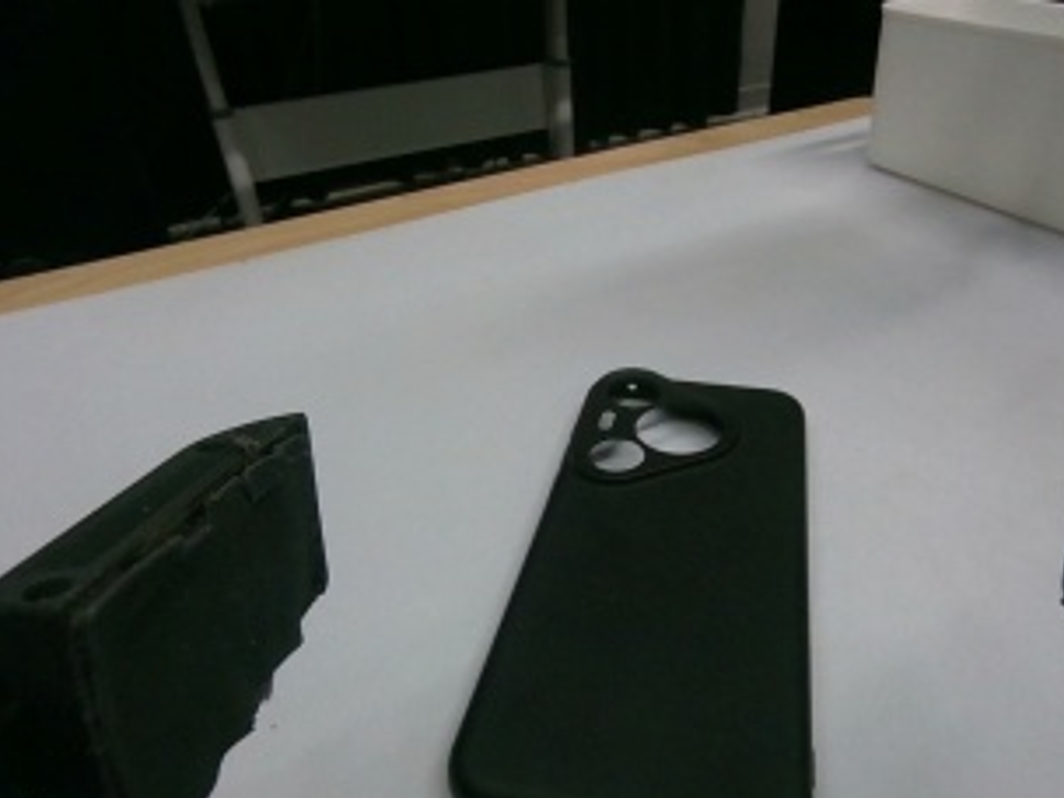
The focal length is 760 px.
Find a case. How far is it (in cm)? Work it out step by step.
Pixel: (652, 614)
Edges: (509, 603), (806, 603)
Span in pixels = 806 − 509 = 297 px
Real span ≈ 7.7 cm
Distance = focal length × real span / span in pixels = 760 × 7.7 / 297 = 19.7 cm
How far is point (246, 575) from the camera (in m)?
0.07
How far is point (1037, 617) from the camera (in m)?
0.20
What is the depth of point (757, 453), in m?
0.25
